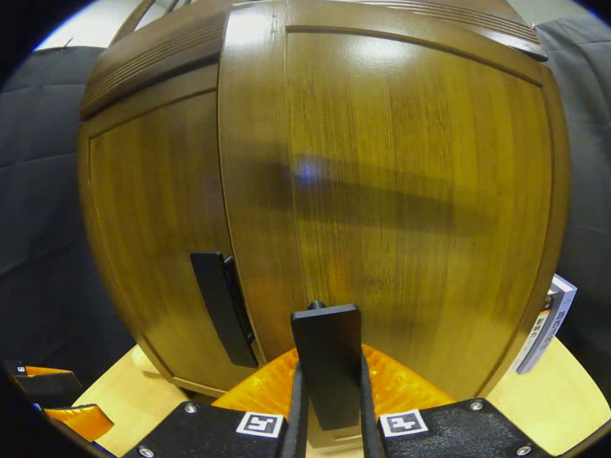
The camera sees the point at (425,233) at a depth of 12.4 cm.
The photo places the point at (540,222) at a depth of 10.8 cm.
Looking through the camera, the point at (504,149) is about 10.1 cm away.
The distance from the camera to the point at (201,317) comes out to 17.6 cm.
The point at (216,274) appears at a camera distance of 15.2 cm.
